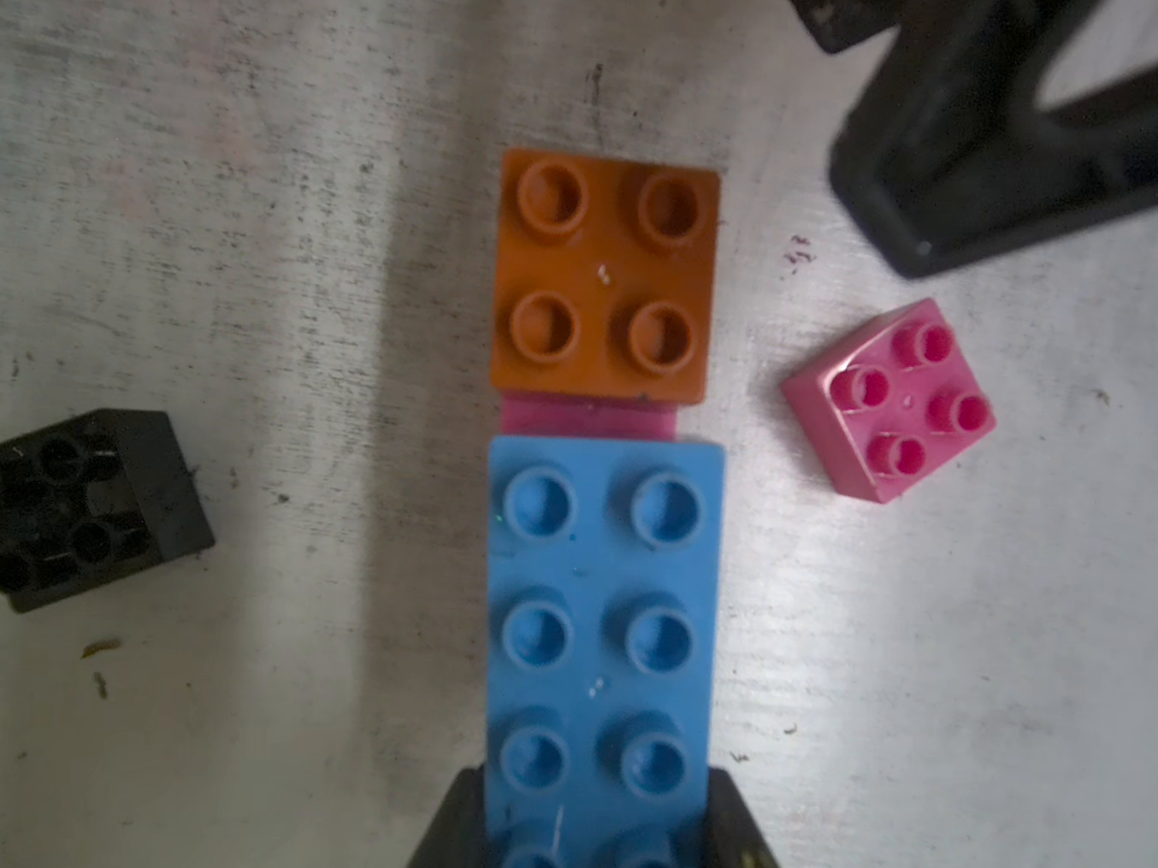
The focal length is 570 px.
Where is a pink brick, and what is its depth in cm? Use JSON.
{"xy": [530, 414], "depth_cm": 9.0}
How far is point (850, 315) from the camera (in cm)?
14.2
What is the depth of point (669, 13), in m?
0.132
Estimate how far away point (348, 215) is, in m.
0.131
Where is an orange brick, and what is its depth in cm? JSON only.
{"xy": [605, 271], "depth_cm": 8.1}
